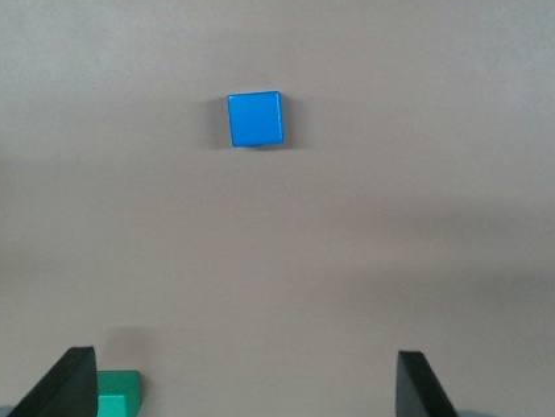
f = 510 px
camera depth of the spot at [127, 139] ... 53.7 cm
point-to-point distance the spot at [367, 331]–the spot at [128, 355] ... 27.2 cm
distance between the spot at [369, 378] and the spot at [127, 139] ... 38.1 cm
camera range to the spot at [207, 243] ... 56.2 cm
